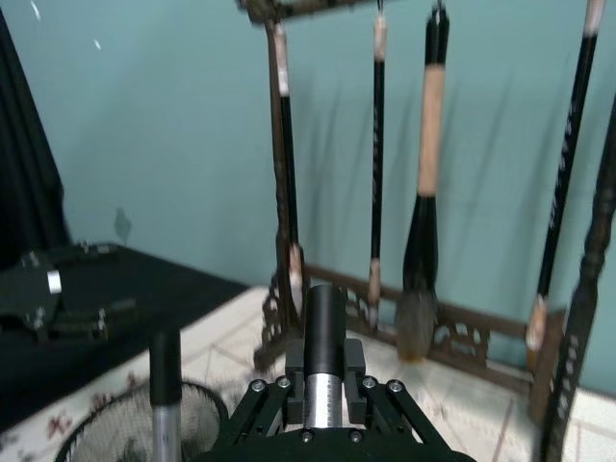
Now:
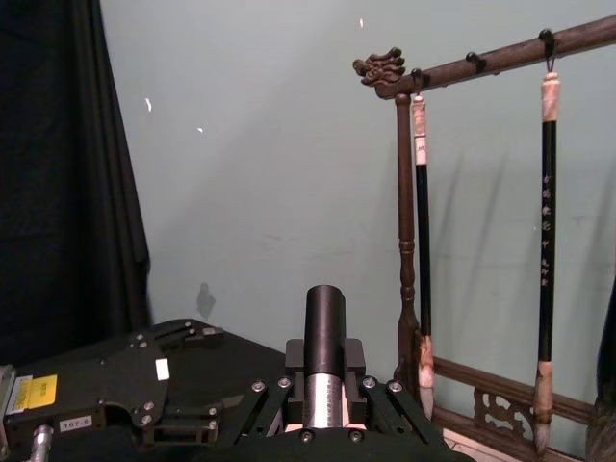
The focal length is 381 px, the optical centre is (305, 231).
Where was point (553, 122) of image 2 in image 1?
[382, 63]
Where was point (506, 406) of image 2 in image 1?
[355, 300]
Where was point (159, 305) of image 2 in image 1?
[76, 228]
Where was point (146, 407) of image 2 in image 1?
[38, 314]
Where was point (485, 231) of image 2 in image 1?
[359, 155]
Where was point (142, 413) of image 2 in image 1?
[35, 319]
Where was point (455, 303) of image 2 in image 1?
[336, 219]
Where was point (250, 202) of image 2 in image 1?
[156, 125]
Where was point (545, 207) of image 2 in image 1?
[375, 135]
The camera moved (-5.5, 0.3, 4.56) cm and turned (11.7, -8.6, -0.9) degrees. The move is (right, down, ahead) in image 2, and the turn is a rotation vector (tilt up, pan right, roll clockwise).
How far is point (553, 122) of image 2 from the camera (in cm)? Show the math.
Same point in image 1: (382, 63)
Lens distortion: small
Without the rotation = (382, 63) rotated by (-11.7, 8.6, 0.9) degrees = (439, 146)
Disparity in x = 439 - 553 = -114 px
Pixels from centre = 439 - 305 = 134 px
Depth = (focal length * move right - pixels from centre * move ahead) / disparity = (381 * (-5.5) - 134 * 4.56) / (-114) = (-2095.5 - 611.04) / (-114) = -2706.54 / (-114) = 23.7 cm
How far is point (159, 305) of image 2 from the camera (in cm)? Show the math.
Same point in image 1: (76, 228)
Lens distortion: small
Without the rotation = (76, 228) rotated by (-11.7, 8.6, 0.9) degrees = (144, 301)
Disparity in x = 144 - 159 = -15 px
Pixels from centre = 144 - 305 = -161 px
Depth = (focal length * move right - pixels from centre * move ahead) / disparity = (381 * (-5.5) - (-161) * 4.56) / (-15) = (-2095.5 - (-734.16)) / (-15) = -1361.34 / (-15) = 90.8 cm
